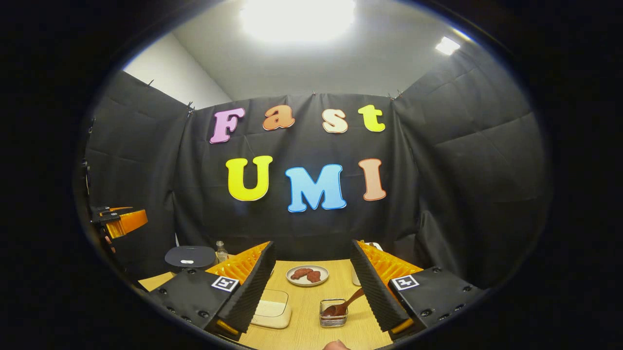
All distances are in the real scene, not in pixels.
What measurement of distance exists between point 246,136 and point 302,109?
1.669ft

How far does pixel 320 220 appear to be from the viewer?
97.4 cm

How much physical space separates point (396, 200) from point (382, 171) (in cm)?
25.5

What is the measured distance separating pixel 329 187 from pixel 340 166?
185mm

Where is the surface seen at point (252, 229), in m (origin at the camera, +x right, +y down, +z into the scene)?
(-0.398, 0.390, 0.937)

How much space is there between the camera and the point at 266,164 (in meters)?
1.01

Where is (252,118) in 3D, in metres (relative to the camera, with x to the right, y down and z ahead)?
(-0.483, -0.541, 1.117)

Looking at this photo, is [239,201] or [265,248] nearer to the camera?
[265,248]

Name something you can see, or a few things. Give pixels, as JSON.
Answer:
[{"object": "rice box", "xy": [273, 311]}, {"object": "small clear-walled container", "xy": [334, 312]}]

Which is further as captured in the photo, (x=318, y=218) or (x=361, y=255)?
(x=318, y=218)

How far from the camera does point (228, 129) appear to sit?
42.92 inches

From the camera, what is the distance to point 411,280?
5.5cm

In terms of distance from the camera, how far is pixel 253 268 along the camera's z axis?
0.09m

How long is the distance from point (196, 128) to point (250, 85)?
2.12 meters

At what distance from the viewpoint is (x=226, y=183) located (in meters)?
0.98

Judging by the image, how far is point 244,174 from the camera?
100.2 cm

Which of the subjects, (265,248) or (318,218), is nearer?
(265,248)

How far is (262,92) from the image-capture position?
270.6cm
